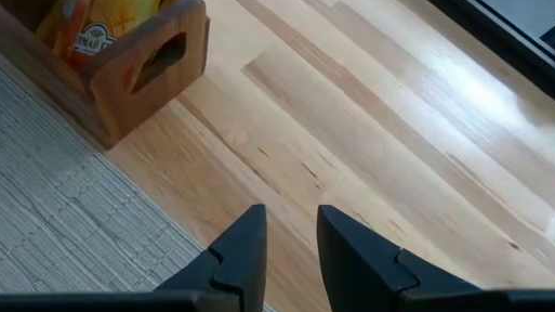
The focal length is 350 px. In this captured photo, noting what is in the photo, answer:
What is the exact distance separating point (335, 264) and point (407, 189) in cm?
16.1

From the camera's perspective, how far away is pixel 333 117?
0.241 metres

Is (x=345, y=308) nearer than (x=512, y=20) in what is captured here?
Yes

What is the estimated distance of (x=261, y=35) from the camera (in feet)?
0.838

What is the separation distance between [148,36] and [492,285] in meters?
0.241

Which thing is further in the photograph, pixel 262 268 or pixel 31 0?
pixel 31 0

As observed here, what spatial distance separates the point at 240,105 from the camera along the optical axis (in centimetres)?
22.7

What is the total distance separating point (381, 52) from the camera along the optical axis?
27.7 cm

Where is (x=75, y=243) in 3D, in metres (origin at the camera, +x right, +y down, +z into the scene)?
(-0.101, 0.044, 0.171)

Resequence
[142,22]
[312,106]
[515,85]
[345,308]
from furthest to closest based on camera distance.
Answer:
[515,85] → [312,106] → [142,22] → [345,308]

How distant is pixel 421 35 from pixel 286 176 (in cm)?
17.9

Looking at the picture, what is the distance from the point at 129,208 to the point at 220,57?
0.382 ft

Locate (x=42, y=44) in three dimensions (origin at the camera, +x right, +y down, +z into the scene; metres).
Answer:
(-0.110, -0.052, 0.159)

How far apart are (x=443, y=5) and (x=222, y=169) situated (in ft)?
0.831

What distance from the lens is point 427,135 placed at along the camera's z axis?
0.832 ft

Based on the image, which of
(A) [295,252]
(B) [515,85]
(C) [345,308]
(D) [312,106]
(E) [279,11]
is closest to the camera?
(C) [345,308]

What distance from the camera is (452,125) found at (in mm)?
263

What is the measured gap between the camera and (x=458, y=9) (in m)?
0.316

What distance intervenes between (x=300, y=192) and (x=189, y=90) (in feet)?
0.310

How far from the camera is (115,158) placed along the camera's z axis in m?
0.193

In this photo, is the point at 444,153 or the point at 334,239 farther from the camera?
the point at 444,153

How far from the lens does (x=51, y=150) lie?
0.186 m

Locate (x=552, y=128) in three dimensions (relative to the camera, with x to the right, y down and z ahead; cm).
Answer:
(22.0, -2.2, 28.7)
